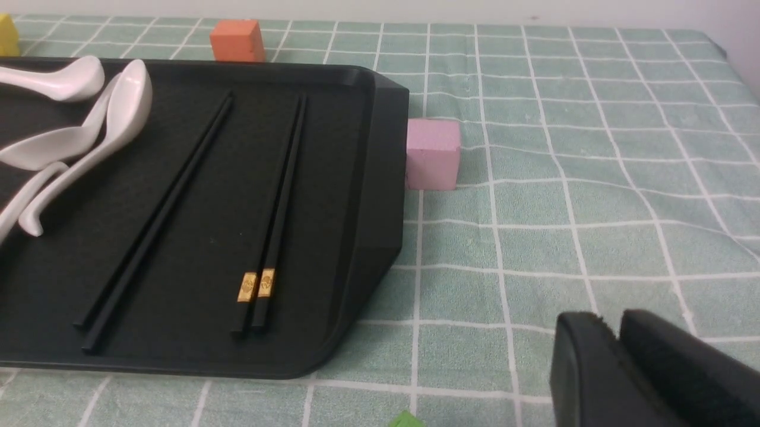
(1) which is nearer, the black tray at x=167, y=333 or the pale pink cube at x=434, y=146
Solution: the black tray
